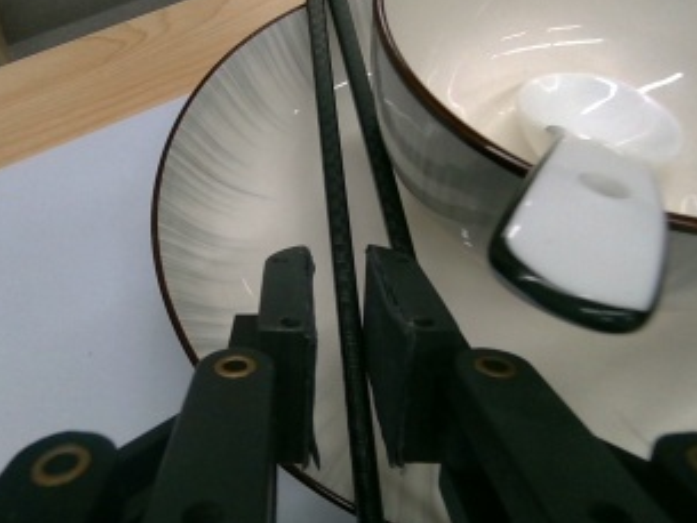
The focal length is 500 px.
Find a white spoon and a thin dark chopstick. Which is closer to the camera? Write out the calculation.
White spoon: at (579, 236), depth ≈ 5.5 cm
Thin dark chopstick: at (334, 181), depth ≈ 11.0 cm
Depths: 5.5 < 11.0
Closer to the camera: white spoon
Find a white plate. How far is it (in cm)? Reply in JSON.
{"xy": [661, 380], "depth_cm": 12.1}
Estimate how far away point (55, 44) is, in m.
1.214
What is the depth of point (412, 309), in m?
0.077
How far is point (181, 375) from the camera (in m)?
0.141
